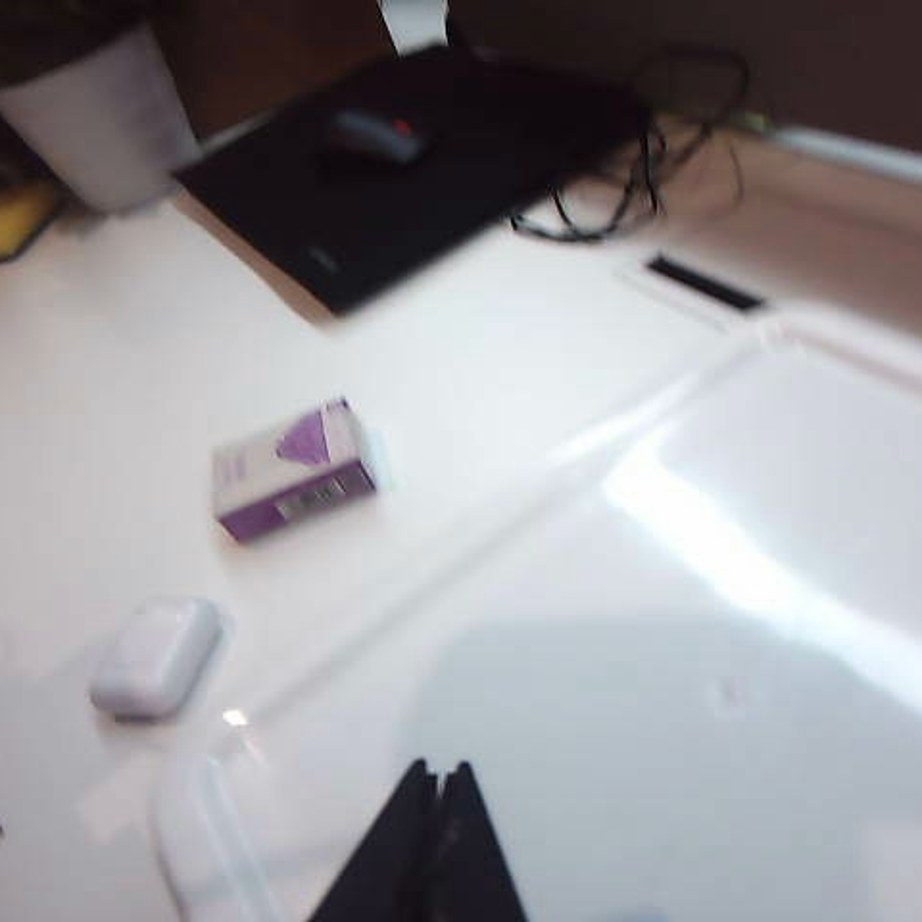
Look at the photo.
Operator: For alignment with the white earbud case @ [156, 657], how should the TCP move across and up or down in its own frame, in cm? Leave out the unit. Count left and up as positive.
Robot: (+15, -18)
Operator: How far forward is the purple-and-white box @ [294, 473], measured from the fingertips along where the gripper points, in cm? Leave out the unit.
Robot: 29
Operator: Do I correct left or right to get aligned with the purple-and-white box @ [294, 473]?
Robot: left
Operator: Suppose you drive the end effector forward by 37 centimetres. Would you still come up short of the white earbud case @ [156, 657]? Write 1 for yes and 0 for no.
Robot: 0
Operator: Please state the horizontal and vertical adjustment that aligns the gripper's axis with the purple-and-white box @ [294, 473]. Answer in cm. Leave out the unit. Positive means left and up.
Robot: (+11, -15)
